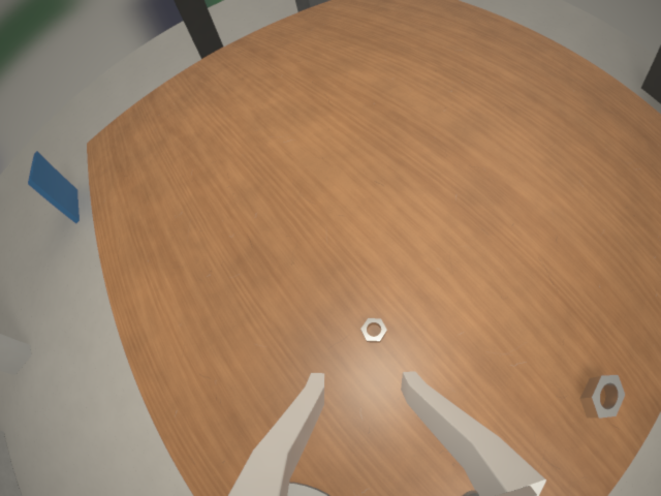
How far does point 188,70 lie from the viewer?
47.6 centimetres

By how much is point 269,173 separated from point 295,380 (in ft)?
0.661

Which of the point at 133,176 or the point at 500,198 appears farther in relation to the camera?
the point at 133,176

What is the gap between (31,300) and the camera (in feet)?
4.208

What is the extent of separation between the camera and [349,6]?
0.508m

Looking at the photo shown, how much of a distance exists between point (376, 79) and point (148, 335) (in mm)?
393

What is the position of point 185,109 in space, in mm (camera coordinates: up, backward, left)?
(211, -405, 221)

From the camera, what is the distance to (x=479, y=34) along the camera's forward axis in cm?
39.9

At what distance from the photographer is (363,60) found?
1.267 feet

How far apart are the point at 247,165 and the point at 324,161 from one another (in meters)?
0.085

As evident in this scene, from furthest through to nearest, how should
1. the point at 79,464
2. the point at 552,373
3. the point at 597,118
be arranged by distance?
the point at 79,464 > the point at 597,118 > the point at 552,373

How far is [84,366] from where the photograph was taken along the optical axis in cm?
103.9

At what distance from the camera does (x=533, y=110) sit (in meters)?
0.300

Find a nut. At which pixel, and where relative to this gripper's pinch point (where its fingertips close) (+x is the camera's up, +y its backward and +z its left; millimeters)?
[370, 323], offset (23, -49, -9)

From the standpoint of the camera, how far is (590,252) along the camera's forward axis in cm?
21.2

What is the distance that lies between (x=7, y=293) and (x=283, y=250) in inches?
101.80

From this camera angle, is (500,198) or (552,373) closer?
(552,373)

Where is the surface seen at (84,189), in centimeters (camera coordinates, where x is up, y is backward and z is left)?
(39.7, -162.2, 167.7)
